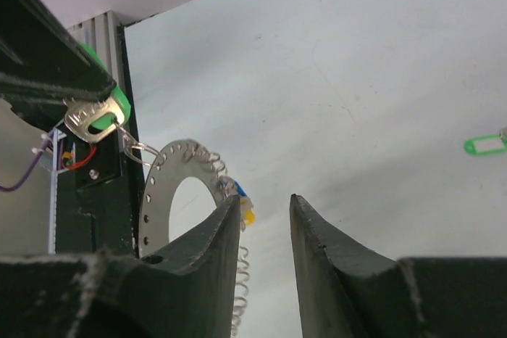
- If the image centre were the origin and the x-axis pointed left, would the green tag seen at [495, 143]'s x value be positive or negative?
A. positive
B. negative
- B
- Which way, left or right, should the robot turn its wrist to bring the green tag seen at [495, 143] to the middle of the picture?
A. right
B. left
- A
